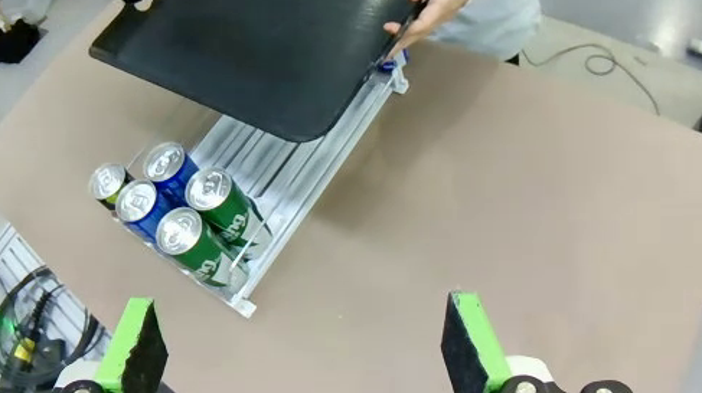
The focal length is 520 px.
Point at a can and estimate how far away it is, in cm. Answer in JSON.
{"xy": [188, 239], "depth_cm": 49.6}
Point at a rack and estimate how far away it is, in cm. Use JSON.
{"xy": [283, 174], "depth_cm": 67.8}
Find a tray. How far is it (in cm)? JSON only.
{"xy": [264, 33], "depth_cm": 60.6}
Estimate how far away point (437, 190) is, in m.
0.614
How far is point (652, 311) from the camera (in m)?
0.457
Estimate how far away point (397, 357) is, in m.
0.515
